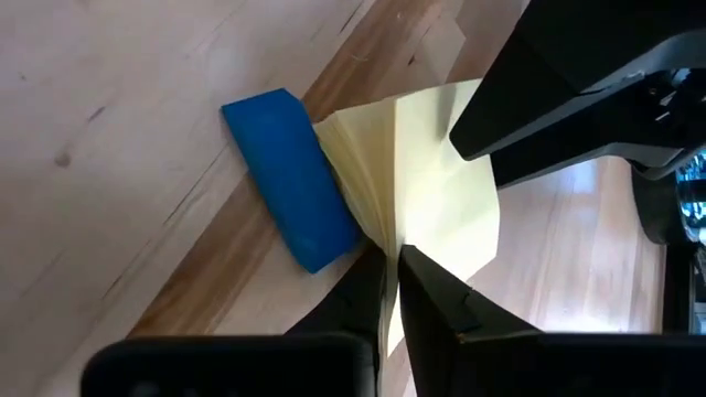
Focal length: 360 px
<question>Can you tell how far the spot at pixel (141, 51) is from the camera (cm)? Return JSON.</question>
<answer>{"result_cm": 7.4}</answer>
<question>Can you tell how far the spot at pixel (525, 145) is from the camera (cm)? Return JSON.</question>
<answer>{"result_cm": 13.6}</answer>
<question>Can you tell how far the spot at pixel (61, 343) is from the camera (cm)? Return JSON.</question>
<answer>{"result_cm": 6.2}</answer>
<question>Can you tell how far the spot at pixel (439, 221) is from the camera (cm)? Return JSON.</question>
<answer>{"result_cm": 12.6}</answer>
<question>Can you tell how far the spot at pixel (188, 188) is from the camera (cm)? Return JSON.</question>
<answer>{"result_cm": 7.8}</answer>
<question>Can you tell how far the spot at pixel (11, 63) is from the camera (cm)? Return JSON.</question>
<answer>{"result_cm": 6.1}</answer>
